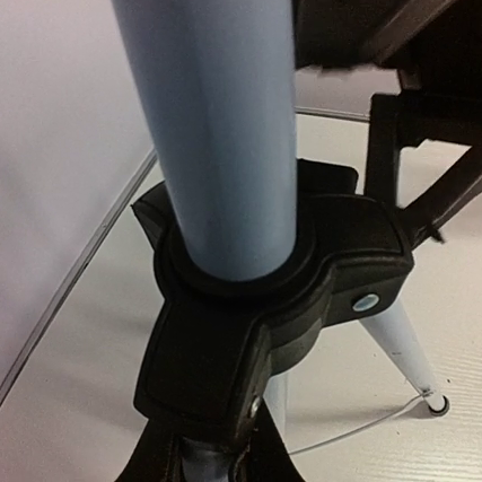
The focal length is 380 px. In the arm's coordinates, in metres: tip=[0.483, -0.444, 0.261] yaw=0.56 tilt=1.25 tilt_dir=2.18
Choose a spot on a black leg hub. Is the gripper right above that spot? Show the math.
Black leg hub: at (269, 291)
Spot straight below the gripper: (211, 403)
Gap right in the picture ≈ 0.017 m
Gap up in the picture ≈ 0.008 m
Picture right, in the arm's axes = (cos(yaw), sin(yaw)) = (cos(0.56), sin(0.56)) = (0.847, 0.531)
Picture up, in the arm's axes = (-sin(yaw), cos(yaw)) = (-0.531, 0.847)
Move = gap right × picture right + gap up × picture up = 0.017 × (0.847, 0.531) + 0.008 × (-0.531, 0.847) = (0.010, 0.016) m
Target = tip + move = (0.483, -0.444) + (0.010, 0.016) = (0.493, -0.428) m
Length of the move = √(0.010² + 0.016²) = 0.019 m
Lined up (within 0.02 m)? 0.019 < 0.02, so yes
